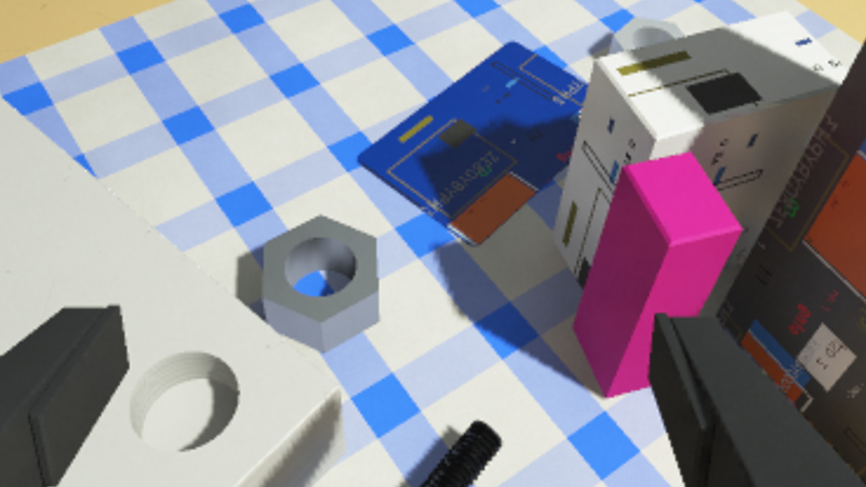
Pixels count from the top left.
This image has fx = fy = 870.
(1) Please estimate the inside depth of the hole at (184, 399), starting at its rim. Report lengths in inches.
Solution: 0.5
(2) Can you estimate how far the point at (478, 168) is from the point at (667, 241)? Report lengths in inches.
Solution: 4.5
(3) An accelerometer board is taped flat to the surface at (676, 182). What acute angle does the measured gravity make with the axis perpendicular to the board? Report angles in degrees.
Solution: 0
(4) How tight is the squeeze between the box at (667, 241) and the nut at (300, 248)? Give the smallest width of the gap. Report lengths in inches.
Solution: 2.2
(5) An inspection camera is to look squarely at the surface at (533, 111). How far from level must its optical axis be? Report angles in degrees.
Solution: 90
